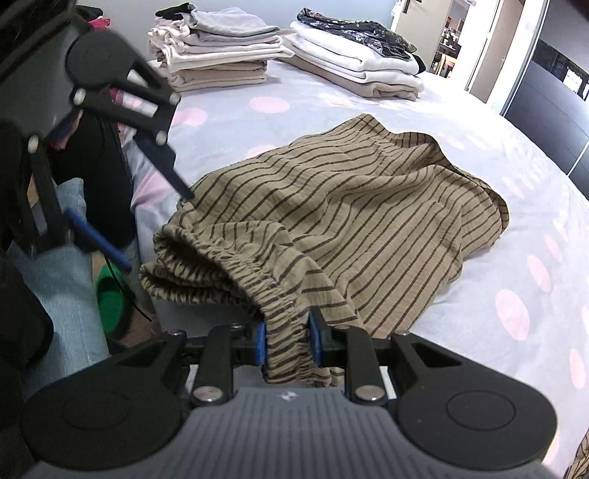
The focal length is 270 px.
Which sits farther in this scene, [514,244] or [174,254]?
[514,244]

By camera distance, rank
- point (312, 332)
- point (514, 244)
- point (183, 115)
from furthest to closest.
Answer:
point (183, 115) → point (514, 244) → point (312, 332)

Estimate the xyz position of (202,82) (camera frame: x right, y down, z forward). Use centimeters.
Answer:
(-17.7, -31.9, 43.9)

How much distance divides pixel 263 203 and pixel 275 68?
0.556 m

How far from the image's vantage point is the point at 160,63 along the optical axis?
419 millimetres

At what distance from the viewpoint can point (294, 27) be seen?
0.512m

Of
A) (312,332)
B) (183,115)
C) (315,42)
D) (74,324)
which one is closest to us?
(312,332)

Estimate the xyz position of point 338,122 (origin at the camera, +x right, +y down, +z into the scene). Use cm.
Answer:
(7.4, -20.9, 42.2)

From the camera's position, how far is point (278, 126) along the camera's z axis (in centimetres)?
38.6

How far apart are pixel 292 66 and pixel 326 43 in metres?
0.154

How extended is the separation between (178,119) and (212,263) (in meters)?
0.332

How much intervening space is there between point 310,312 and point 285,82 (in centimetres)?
55.1

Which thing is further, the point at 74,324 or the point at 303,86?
the point at 303,86

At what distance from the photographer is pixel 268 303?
0.128 meters

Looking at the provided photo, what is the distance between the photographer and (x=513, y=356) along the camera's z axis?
8.01 inches

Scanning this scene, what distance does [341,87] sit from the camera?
55.1 centimetres

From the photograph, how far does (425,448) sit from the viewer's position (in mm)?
37

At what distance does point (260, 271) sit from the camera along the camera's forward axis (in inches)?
5.55

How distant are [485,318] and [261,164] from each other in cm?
27.2

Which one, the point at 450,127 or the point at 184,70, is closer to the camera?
the point at 184,70

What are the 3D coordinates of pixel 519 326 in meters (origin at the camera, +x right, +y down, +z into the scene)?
(0.259, 0.090, 0.228)

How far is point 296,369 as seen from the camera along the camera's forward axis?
12.7 cm

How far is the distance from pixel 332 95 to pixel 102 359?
0.574 meters
